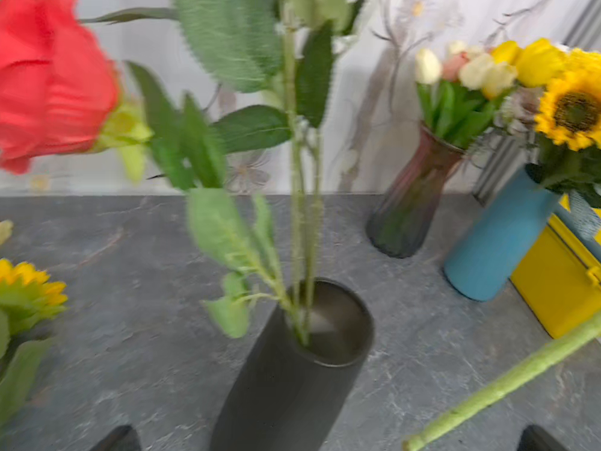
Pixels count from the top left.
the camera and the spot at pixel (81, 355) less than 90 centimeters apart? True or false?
True

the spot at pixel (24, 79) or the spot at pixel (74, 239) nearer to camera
The spot at pixel (24, 79)

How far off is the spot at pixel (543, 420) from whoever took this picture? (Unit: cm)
Around 53 centimeters

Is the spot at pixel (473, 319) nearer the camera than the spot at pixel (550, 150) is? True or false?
False

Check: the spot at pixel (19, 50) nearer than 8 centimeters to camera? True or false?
False

